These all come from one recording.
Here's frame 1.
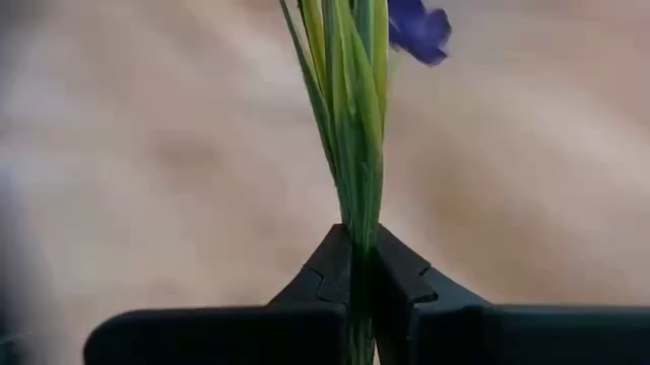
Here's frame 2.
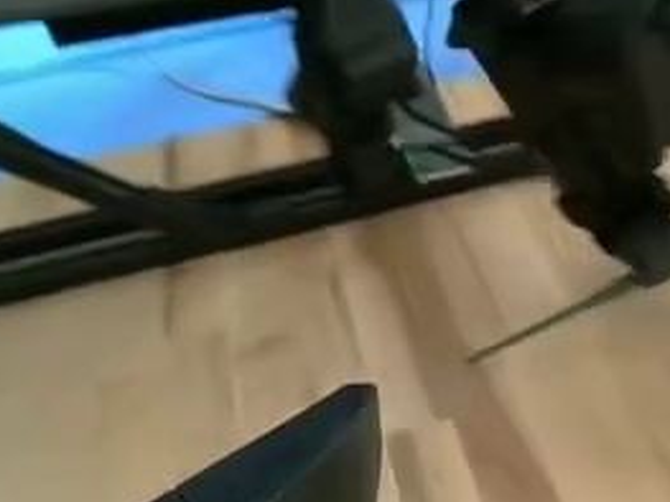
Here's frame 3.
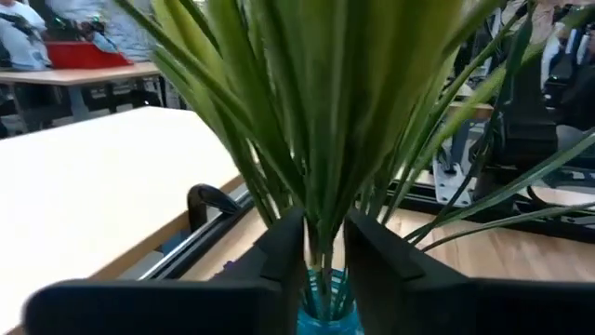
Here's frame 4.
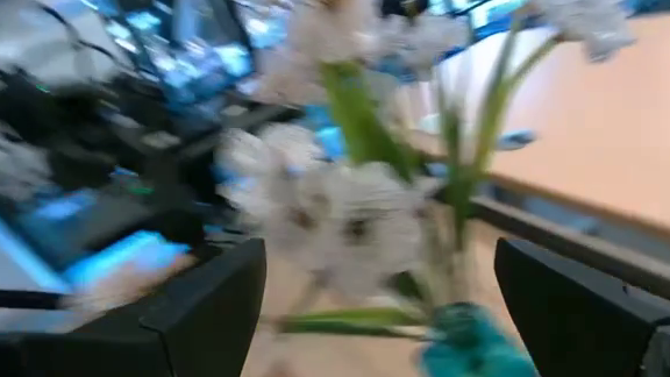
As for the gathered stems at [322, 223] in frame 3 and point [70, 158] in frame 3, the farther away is point [70, 158] in frame 3.
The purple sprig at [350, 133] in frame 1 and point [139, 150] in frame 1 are 0.257 metres apart.
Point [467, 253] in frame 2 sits 0.638 metres from the camera.
